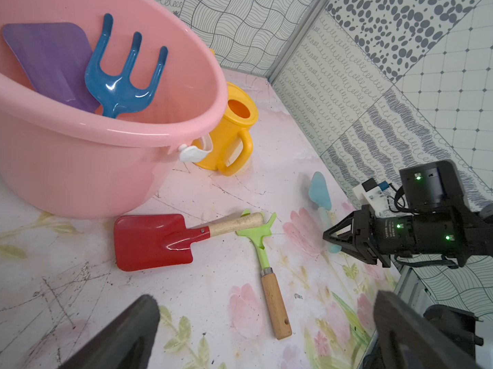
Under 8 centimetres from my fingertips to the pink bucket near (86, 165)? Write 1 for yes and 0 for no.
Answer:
0
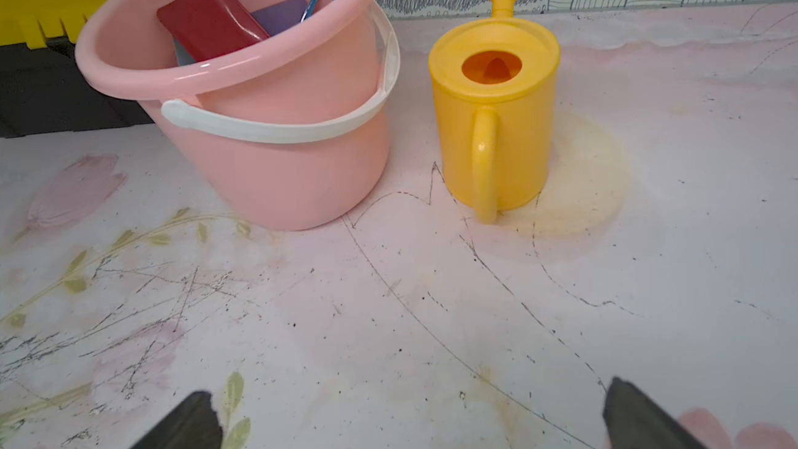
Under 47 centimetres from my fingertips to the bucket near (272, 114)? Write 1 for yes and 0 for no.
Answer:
1
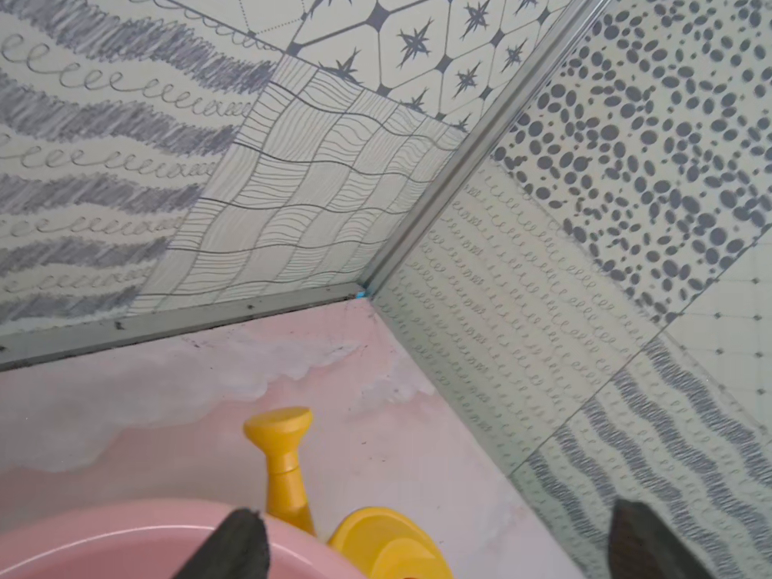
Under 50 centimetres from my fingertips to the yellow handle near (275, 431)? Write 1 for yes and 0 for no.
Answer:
1
